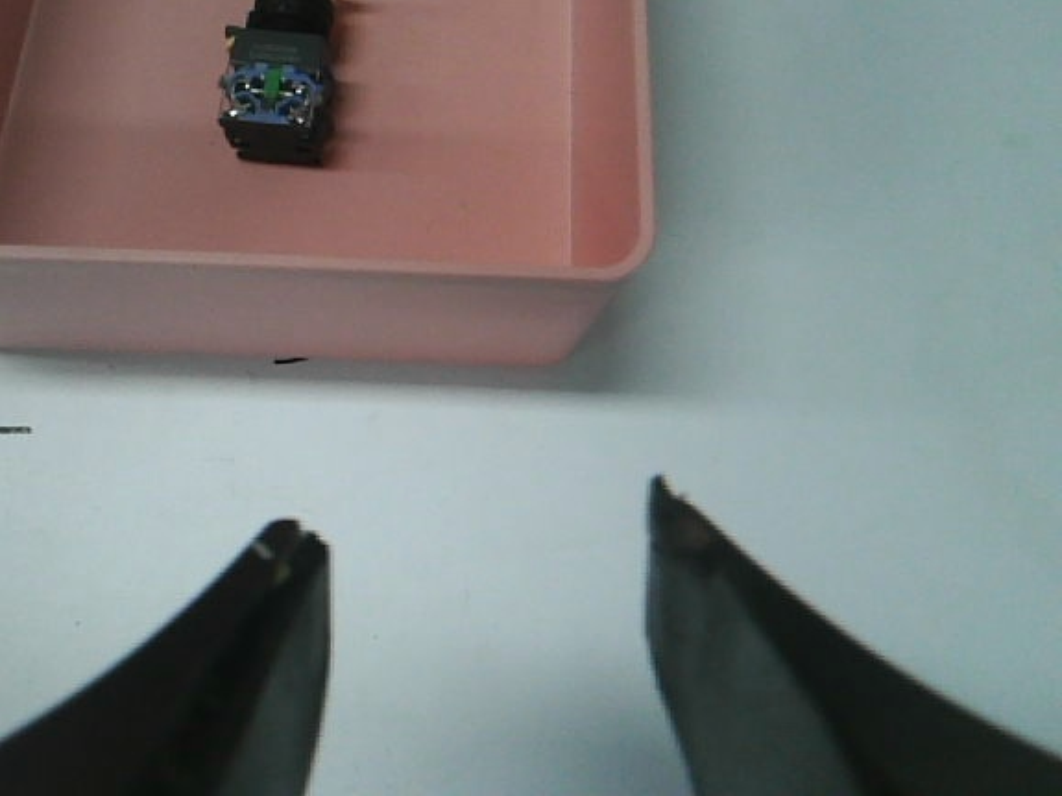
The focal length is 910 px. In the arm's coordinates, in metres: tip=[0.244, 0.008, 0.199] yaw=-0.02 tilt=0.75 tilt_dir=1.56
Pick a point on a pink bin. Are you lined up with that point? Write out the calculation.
Pink bin: pixel (71, 205)
Where the gripper would land if lowered straight down: (492, 659)
Offset right in the image ≈ -0.152 m
Offset up in the image ≈ 0.161 m
Image right, in the arm's axes = (cos(yaw), sin(yaw)) = (cos(-0.02), sin(-0.02)) = (1.000, -0.020)
Image up, in the arm's axes = (-sin(yaw), cos(yaw)) = (0.020, 1.000)
Move = offset right × image right + offset up × image up = -0.152 × (1.000, -0.020) + 0.161 × (0.020, 1.000) = (-0.149, 0.164) m
New position = tip + move = (0.244, 0.008) + (-0.149, 0.164) = (0.095, 0.172) m
Distance to move = √((-0.149)² + 0.164²) = 0.222 m
Lined up (within 0.02 m)? 0.222 ≥ 0.02, so no
